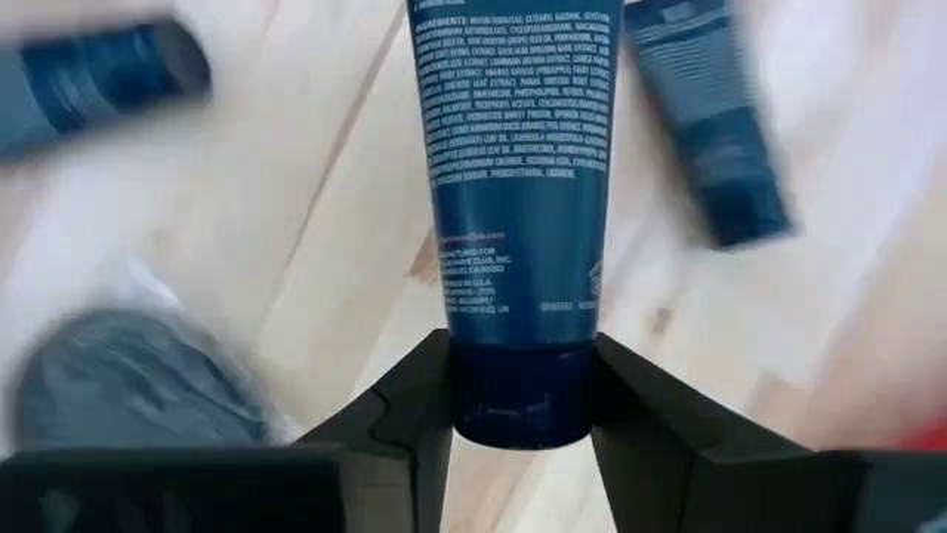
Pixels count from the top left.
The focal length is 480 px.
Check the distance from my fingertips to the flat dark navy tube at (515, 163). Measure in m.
0.047 meters
